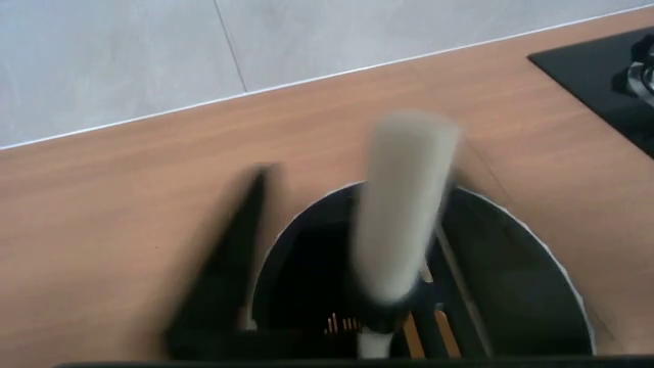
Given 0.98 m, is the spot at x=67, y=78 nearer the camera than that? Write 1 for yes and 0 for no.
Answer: 1
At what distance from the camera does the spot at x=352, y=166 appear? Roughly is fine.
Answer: Roughly 0.46 m.
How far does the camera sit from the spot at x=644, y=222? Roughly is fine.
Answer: Roughly 0.38 m.
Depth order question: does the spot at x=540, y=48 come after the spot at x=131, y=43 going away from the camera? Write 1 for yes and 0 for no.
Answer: 1
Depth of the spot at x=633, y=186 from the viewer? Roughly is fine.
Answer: Roughly 0.42 m.
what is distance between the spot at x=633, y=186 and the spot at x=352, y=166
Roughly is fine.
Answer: Roughly 0.36 m.
